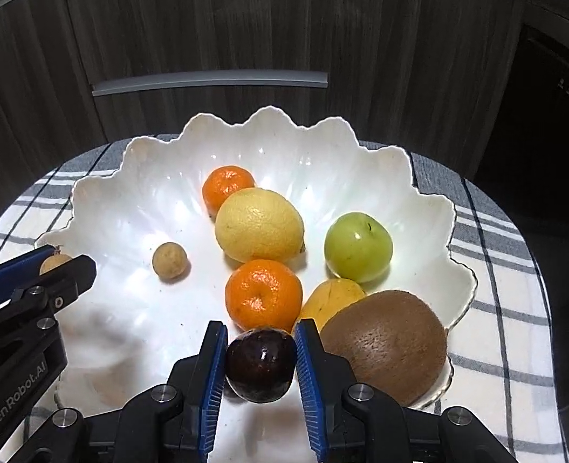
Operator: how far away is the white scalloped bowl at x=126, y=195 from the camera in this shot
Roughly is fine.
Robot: I'd say 10 inches.
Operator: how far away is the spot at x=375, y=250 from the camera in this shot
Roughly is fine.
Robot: I'd say 8 inches.
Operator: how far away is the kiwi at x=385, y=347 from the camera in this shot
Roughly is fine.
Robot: I'd say 5 inches.
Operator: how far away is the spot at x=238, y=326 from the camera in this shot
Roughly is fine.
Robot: I'd say 8 inches.
